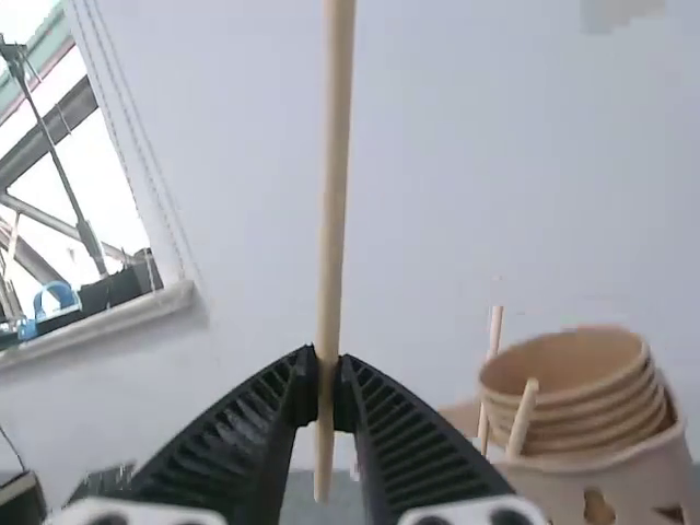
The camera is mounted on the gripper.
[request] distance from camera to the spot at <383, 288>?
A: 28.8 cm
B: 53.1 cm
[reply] B
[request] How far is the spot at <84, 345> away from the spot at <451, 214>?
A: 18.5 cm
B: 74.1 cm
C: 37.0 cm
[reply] B
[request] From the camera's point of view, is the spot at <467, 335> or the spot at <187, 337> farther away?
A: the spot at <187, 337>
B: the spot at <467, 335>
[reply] A
